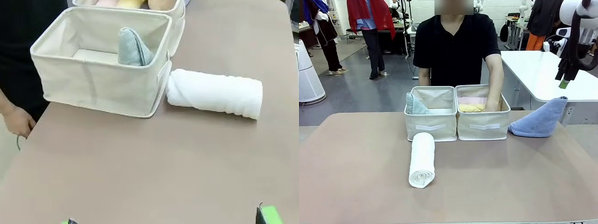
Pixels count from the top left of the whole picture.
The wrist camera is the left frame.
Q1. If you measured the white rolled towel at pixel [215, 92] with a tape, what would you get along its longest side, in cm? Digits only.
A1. 20.8

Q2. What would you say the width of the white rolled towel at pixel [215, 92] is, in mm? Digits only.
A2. 79

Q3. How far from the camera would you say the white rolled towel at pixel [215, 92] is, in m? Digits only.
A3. 0.659

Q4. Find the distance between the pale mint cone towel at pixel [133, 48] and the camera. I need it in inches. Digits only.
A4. 23.6

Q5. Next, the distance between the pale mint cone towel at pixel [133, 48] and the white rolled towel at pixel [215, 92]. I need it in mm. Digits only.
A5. 198

